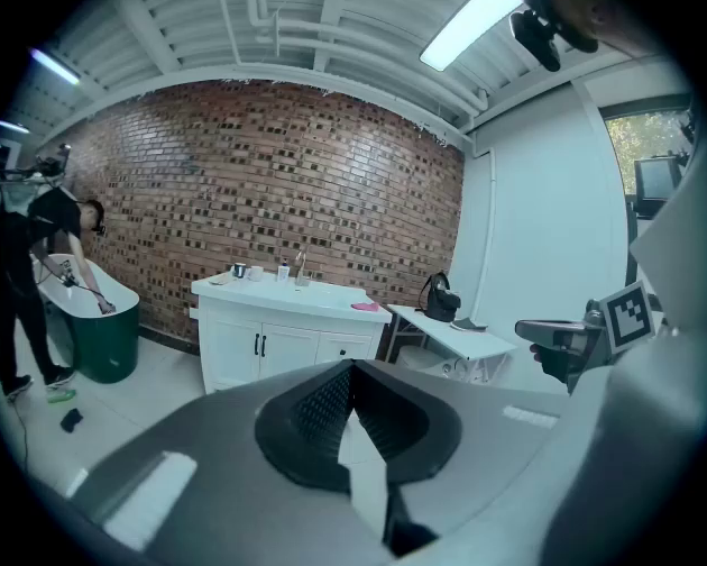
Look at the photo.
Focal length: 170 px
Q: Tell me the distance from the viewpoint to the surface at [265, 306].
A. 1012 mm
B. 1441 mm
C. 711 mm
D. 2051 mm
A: C
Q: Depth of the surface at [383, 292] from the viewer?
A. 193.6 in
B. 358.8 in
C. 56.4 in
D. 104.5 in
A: C
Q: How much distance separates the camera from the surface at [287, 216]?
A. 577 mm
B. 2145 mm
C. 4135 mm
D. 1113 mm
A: D
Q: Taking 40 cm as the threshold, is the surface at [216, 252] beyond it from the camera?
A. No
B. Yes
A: B
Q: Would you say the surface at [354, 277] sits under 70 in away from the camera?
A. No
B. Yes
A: B
